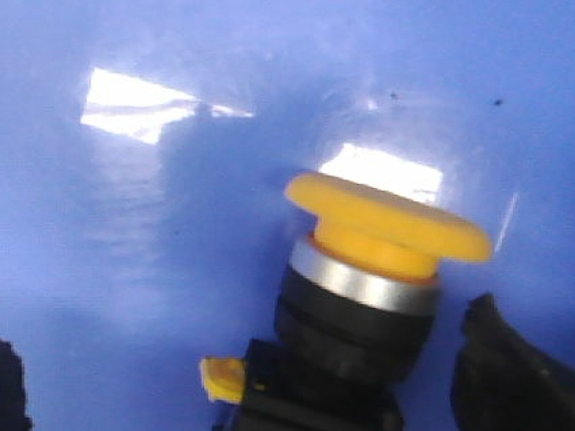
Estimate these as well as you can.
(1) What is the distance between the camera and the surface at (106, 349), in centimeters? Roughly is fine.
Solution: Its depth is about 15 cm.
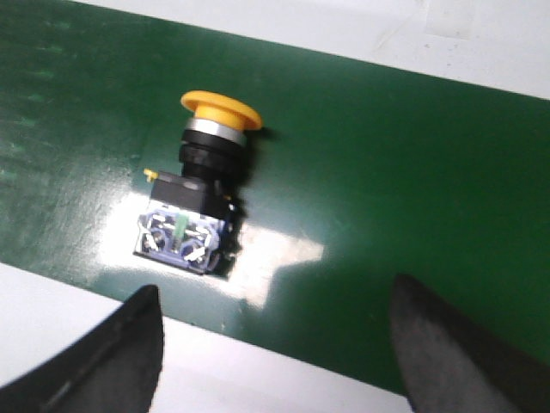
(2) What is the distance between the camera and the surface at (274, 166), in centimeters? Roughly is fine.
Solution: Its depth is about 22 cm.
